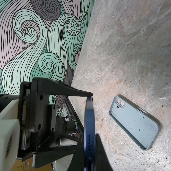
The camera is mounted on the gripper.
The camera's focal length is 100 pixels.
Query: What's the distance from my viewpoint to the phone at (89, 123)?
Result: The phone at (89, 123) sits about 6.8 centimeters away.
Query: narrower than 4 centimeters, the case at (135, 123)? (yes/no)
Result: No.
